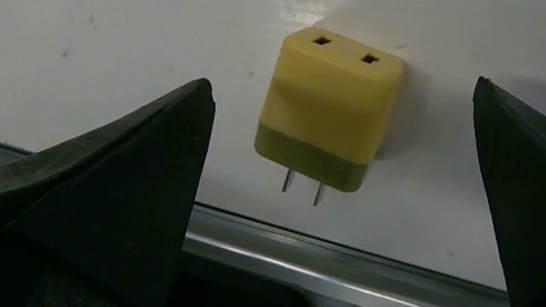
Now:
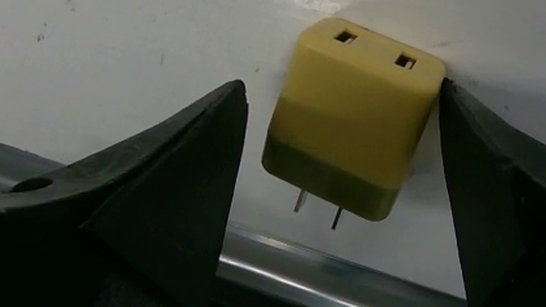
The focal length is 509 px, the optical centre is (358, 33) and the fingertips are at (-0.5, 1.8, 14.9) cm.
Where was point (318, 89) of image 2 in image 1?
[300, 83]
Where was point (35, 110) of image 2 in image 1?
[58, 118]
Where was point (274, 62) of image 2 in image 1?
[264, 66]
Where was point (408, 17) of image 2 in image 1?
[373, 25]
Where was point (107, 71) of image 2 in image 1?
[123, 81]
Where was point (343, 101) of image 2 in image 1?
[320, 89]
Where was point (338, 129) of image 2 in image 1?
[316, 111]
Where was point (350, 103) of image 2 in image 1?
[325, 91]
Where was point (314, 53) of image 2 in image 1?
[296, 53]
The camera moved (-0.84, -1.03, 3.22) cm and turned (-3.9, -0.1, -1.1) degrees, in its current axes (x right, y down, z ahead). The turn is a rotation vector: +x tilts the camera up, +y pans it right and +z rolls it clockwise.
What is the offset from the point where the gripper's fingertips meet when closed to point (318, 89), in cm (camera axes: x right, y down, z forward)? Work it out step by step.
Same point in image 1: (300, 83)
Lens distortion: small
Corrected for the turn = (300, 83) rotated by (3.9, 0.1, 1.1) degrees = (301, 47)
Disparity in y = 47 − 89 = -42 px
Pixels from centre = 47 − 33 = 14 px
Depth = (focal length × move down − pixels from centre × move ahead) / disparity = (509 × (-1.03) − 14 × 3.22) / (-42) = (-524.27 − 45.08) / (-42) = -569.35 / (-42) = 13.6 cm
Right of the camera = (x − centre x) × depth / focal length = (318 − 358) × 13.6 / 509 = -1.1 cm
Down from the camera = (y − centre y) × depth / focal length = (89 − 33) × 13.6 / 509 = 1.5 cm
From the fingertips = (right, down, depth) − fingertips = (-1.1, 1.5, 13.6) − (-0.5, 1.8, 14.9) = (-0.6, -0.3, -1.3) cm
Between the fingers? maybe
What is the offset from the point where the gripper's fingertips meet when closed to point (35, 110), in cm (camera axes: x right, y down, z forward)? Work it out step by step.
Same point in image 1: (58, 118)
Lens distortion: small
Corrected for the turn = (58, 118) rotated by (3.9, 0.1, 1.1) degrees = (61, 77)
Disparity in y = 77 − 110 = -33 px
Pixels from centre = 77 − 33 = 44 px
Depth = (focal length × move down − pixels from centre × move ahead) / disparity = (509 × (-1.03) − 44 × 3.22) / (-33) = (-524.27 − 141.68) / (-33) = -665.95 / (-33) = 20.2 cm
Right of the camera ≈ -13.0 cm
Down from the camera ≈ 3.1 cm
From the fingertips = (right, down, depth) − fingertips = (-13.0, 3.1, 20.2) − (-0.5, 1.8, 14.9) = (-12.5, 1.3, 5.3) cm
Between the fingers? no
